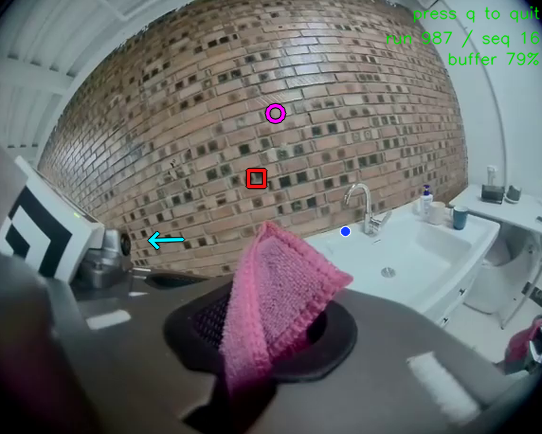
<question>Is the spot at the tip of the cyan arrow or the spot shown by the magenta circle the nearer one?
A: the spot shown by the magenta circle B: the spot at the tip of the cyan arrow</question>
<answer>A</answer>
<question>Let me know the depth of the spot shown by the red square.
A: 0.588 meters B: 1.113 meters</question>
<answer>A</answer>
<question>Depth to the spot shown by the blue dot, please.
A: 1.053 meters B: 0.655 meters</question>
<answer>B</answer>
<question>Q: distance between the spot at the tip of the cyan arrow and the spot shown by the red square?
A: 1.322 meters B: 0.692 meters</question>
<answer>B</answer>
